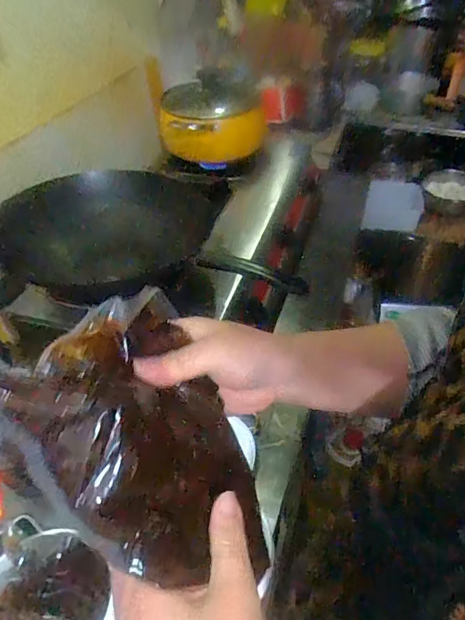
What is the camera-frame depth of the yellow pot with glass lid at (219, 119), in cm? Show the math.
Opposite edges: (158, 119), (266, 119)
Real size across the view: about 23.2 cm
Size in pixels = 266 - 158 = 108 px
Focal length: about 450 px
Depth = focal length * real size / size in pixels = 450 * 23.2 / 108 = 96.7 cm
